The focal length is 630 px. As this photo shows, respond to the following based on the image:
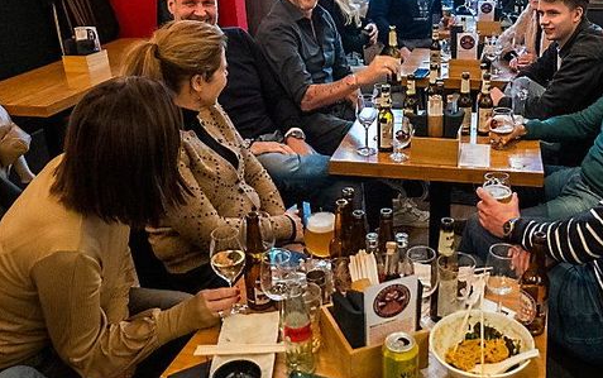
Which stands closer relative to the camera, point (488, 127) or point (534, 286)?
point (534, 286)

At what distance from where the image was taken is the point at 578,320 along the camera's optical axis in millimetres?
1833

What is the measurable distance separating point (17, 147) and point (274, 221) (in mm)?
1684

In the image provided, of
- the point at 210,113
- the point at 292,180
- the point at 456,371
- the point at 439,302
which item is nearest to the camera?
the point at 456,371

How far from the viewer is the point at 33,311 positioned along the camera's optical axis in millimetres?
1752

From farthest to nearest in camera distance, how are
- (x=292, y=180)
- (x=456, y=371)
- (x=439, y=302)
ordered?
(x=292, y=180), (x=439, y=302), (x=456, y=371)

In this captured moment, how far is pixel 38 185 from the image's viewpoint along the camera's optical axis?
171cm

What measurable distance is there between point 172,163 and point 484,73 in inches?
93.0

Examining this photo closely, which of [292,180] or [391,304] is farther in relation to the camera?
[292,180]

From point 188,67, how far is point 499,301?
127 centimetres

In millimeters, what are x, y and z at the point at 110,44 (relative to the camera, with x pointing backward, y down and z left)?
(-5163, -1151, 1499)

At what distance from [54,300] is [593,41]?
2.73 meters

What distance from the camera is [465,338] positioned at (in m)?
1.44

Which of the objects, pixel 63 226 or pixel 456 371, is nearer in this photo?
pixel 456 371

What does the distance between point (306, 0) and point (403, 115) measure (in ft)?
3.37

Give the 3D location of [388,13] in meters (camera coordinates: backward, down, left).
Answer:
(-5.24, -1.48, -0.74)

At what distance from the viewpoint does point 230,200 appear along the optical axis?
2.33 m

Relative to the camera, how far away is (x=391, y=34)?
11.7 feet

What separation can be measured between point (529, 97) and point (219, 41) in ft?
6.62

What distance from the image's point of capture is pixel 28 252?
1600mm

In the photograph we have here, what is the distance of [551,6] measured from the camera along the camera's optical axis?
3.09 meters

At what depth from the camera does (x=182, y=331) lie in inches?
66.0

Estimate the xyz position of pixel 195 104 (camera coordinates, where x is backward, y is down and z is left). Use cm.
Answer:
(-228, -30, 37)
